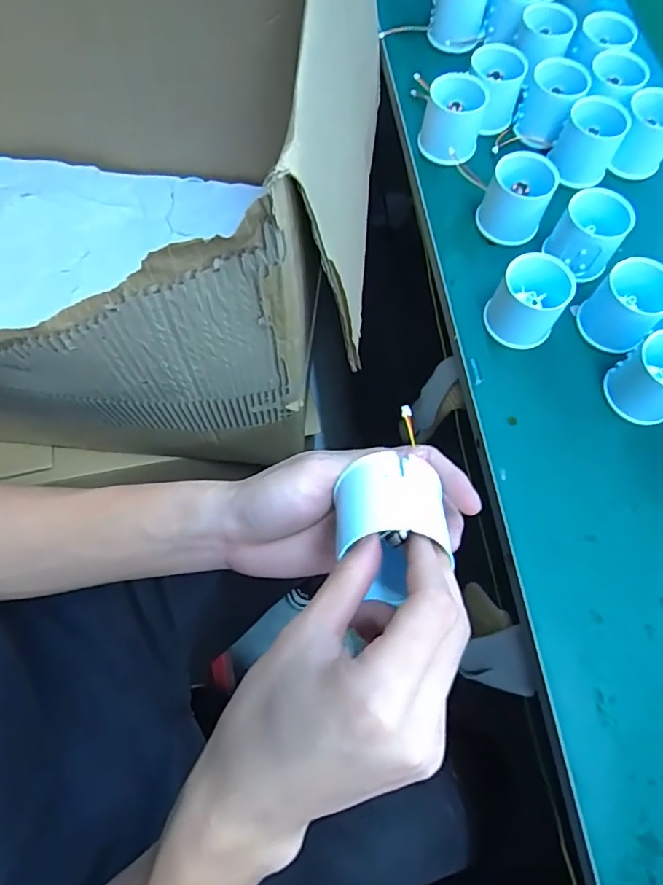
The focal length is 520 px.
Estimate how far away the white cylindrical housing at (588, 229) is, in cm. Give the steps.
Edge pixels: (630, 202), (576, 282)
Real span ≈ 8.0 cm
Span in the image = √((630 − 576)² + (282 − 202)²) = 97 px
Distance = focal length × real span ÷ span in the image = 520 × 8.0 ÷ 97 = 42.9 cm
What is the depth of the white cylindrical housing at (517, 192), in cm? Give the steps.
Edge pixels: (537, 153), (495, 245)
Real span ≈ 8.7 cm
Span in the image = √((537 − 495)² + (245 − 153)²) = 101 px
Distance = focal length × real span ÷ span in the image = 520 × 8.7 ÷ 101 = 44.8 cm
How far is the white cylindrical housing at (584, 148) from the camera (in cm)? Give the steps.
Edge pixels: (609, 98), (563, 186)
Real span ≈ 9.2 cm
Span in the image = √((609 − 563)² + (186 − 98)²) = 99 px
Distance = focal length × real span ÷ span in the image = 520 × 9.2 ÷ 99 = 48.3 cm
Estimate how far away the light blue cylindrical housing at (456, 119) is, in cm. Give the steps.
Edge pixels: (463, 72), (441, 165)
Real span ≈ 8.9 cm
Span in the image = √((463 − 441)² + (165 − 72)²) = 96 px
Distance = focal length × real span ÷ span in the image = 520 × 8.9 ÷ 96 = 48.2 cm
